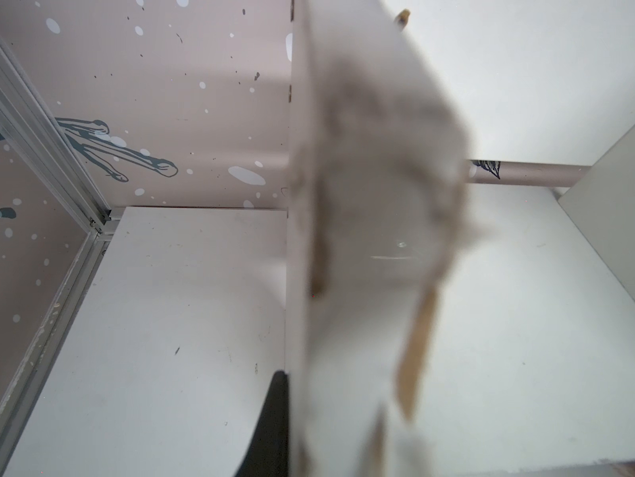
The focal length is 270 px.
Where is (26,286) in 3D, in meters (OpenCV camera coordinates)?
(-0.402, 0.062, 0.362)

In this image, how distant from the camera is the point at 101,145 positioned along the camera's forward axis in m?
0.398

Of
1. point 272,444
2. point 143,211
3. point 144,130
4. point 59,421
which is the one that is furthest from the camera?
point 143,211

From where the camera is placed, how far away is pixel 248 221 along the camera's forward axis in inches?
18.52

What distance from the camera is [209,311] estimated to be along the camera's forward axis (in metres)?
0.374

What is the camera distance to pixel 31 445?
27.5cm

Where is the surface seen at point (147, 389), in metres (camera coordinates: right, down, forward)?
(-0.201, 0.166, 0.314)

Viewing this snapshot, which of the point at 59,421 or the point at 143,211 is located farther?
the point at 143,211

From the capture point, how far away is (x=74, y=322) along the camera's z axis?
0.347 meters

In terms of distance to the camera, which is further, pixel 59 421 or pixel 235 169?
pixel 235 169

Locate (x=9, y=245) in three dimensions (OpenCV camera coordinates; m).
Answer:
(-0.399, 0.008, 0.338)

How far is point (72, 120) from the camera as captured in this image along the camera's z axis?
14.47 inches

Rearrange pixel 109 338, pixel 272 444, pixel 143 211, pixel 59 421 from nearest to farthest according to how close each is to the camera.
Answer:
pixel 272 444 → pixel 59 421 → pixel 109 338 → pixel 143 211

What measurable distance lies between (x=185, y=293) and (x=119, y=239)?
5.90 inches

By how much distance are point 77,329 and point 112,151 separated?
246mm

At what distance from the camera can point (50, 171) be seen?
0.382 meters

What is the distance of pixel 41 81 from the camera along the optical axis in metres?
0.329

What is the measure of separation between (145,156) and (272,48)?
25.7 cm

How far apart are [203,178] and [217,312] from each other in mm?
221

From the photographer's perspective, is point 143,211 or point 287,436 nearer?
point 287,436

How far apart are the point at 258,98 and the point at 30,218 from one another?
356 millimetres

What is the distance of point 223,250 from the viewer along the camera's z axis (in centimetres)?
43.3

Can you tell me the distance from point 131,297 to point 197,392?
0.524 ft
